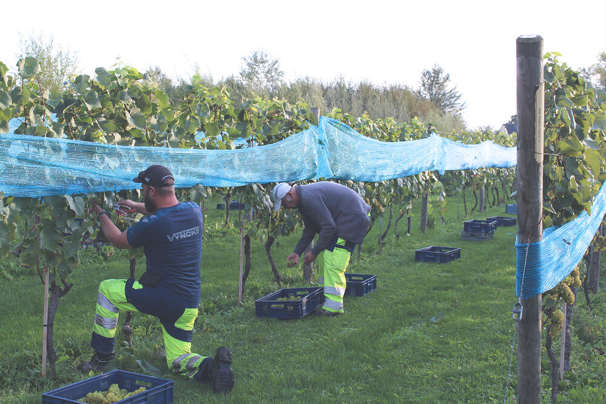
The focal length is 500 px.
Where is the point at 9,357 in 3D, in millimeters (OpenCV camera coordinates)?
(-2455, 1297, 4152)

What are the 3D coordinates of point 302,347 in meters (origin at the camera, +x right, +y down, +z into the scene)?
(-0.01, 1.36, 4.62)

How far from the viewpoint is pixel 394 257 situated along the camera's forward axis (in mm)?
8969

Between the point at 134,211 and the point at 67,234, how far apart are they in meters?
0.54

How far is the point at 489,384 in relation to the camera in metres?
3.86

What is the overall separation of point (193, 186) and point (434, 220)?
10.0 meters

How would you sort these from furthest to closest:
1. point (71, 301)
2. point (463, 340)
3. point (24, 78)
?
point (71, 301) > point (463, 340) > point (24, 78)

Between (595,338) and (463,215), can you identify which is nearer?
(595,338)

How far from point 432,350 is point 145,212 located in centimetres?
280

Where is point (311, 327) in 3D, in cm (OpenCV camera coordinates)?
(9, 131, 519)

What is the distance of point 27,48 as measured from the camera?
19.9 meters

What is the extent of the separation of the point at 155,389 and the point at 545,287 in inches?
98.8

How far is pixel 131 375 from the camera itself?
347 centimetres

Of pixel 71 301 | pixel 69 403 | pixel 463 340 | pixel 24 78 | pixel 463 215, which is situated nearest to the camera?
pixel 69 403

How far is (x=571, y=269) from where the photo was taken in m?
3.50

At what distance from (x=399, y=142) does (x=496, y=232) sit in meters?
5.18

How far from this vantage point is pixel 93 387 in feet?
11.1

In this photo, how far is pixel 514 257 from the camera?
8.73 metres

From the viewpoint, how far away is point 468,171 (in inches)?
515

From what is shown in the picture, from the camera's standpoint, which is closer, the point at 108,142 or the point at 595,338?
the point at 108,142

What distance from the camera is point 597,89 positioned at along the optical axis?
448 centimetres

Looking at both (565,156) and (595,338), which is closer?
(565,156)

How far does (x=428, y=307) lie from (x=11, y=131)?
4.55m
